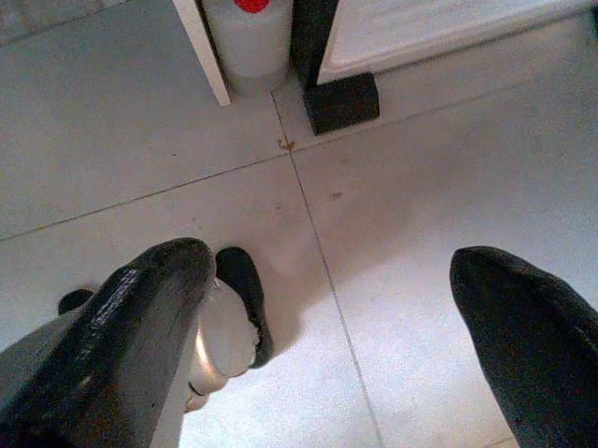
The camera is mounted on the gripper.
Question: Depth to the point at (405, 58), please. Use inches. Return JSON.
Answer: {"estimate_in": 21.8}

Question: Say how far the point at (307, 242) is from the point at (428, 381). Use inches. Return JSON.
Answer: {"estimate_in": 11.9}

Question: how far away is the point at (149, 141) from the camera in this shot
Use inches. Return JSON.
Answer: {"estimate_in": 23.7}

Question: Quick one: depth of the point at (121, 198) (inches)? Return JSON.
Answer: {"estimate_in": 23.6}

Question: the depth at the point at (334, 15) (inches)? Return JSON.
Answer: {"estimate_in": 15.7}

Question: How distant is the point at (334, 15) from the point at (121, 198) (inches)? Return JSON.
Answer: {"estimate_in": 16.5}

